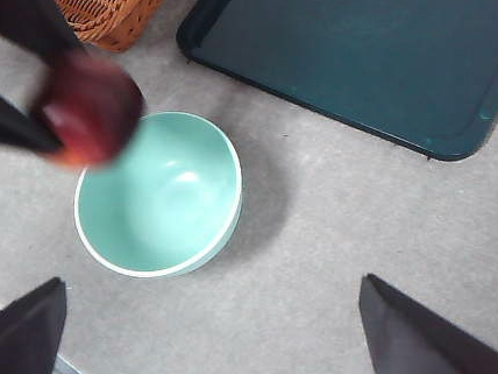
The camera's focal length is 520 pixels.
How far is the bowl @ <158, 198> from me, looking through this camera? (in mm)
396mm

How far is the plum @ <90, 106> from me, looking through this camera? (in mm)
236mm

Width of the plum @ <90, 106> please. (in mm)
44mm

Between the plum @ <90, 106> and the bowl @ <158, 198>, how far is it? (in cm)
16.9cm

